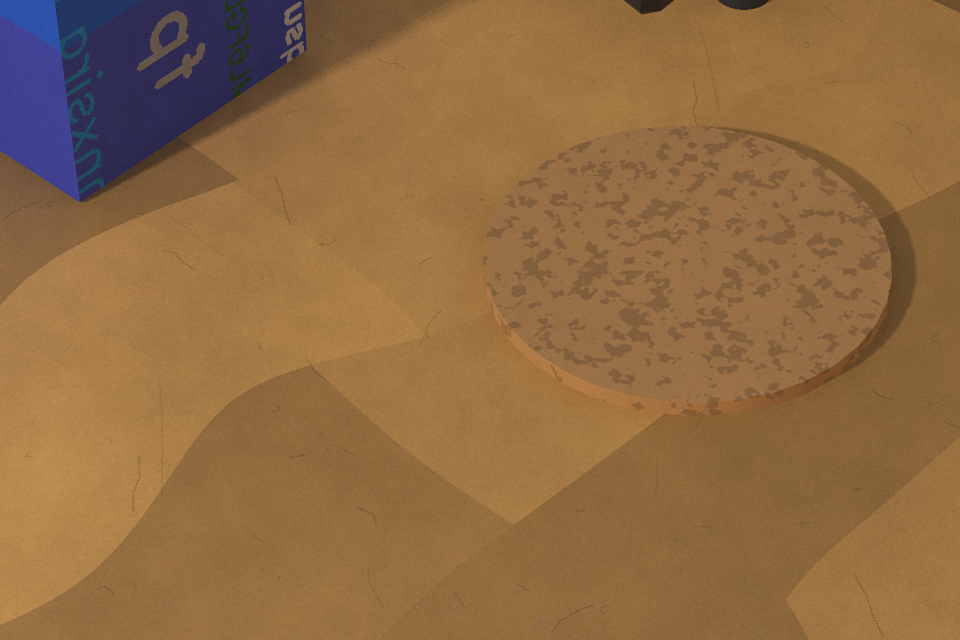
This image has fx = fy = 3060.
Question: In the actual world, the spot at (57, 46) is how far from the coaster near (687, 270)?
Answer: 145 mm

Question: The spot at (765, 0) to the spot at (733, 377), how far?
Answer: 134 mm

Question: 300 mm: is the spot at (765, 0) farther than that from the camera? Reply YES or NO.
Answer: YES

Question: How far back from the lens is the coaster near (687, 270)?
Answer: 670 mm

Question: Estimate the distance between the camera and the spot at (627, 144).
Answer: 701 mm

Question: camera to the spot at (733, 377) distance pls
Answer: 646 mm

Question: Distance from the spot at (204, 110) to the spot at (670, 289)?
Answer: 123 mm

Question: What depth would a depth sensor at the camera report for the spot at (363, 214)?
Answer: 690 mm

